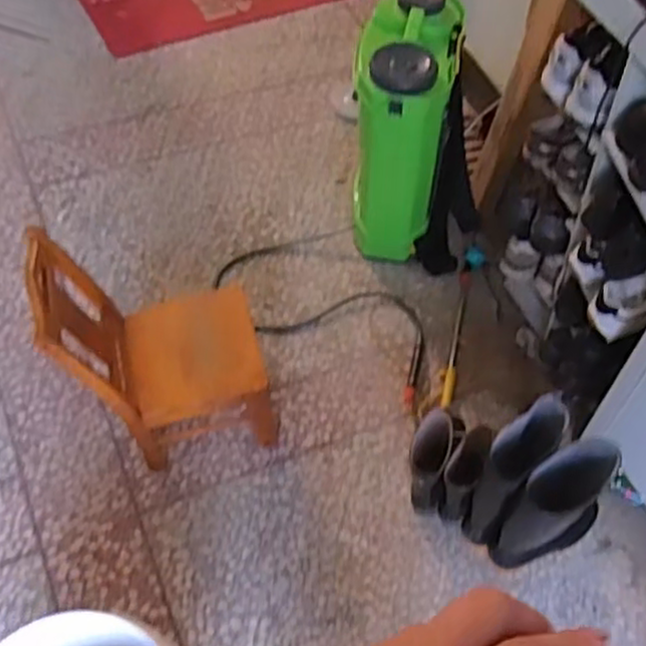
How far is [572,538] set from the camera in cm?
131.1

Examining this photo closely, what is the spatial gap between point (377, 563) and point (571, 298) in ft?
2.061

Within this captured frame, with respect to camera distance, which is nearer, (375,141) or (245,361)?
(245,361)

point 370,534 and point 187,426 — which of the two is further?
point 187,426

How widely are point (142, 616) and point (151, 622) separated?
20 millimetres

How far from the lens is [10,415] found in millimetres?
1511

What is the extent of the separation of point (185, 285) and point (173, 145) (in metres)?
0.437

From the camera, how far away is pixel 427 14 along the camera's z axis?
1.548 meters

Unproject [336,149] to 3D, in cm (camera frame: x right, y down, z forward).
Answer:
(4.1, -43.8, 196.4)

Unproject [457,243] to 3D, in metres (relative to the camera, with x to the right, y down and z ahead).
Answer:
(0.328, -0.187, 1.763)

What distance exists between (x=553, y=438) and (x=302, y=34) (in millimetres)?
1630

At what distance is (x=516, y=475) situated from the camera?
1.042 meters

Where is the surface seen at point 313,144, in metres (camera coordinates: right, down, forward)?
(-0.018, -0.455, 1.988)

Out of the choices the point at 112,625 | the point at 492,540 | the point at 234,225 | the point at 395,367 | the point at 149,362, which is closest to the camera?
the point at 112,625

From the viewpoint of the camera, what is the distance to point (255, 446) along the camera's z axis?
146.8 centimetres

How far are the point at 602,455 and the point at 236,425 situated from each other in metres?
0.746

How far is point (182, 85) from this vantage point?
211.3cm

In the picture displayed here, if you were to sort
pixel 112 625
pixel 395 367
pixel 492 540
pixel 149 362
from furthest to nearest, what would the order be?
pixel 395 367 > pixel 149 362 > pixel 492 540 > pixel 112 625

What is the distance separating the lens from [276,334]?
1632mm

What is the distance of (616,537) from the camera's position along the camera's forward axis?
1.306 meters

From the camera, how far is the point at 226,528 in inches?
53.41

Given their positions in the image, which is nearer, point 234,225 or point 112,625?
point 112,625

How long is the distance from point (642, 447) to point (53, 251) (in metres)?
1.023
